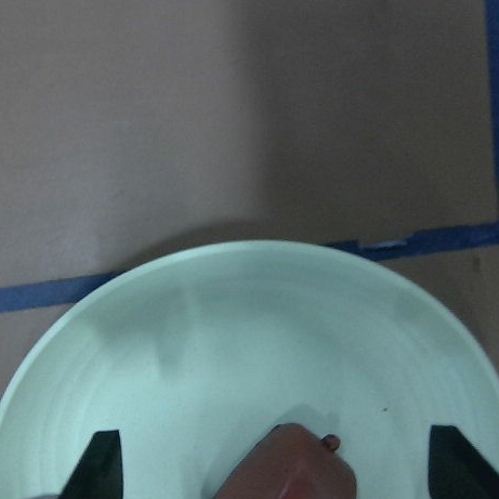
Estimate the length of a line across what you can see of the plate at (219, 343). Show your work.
Real size ~ 18.2 cm
Edges: (12, 380), (498, 380)
Size in pixels = 498 - 12 = 486 px
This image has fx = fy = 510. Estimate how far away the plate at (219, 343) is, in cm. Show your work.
Distance = focal length * real size / size in pixels = 510 * 18.2 / 486 = 19.1 cm
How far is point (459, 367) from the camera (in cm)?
19.7
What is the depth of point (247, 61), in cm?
19.1
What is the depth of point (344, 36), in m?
0.191
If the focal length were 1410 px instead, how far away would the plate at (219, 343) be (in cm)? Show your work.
Distance = focal length * real size / size in pixels = 1410 * 18.2 / 486 = 52.8 cm
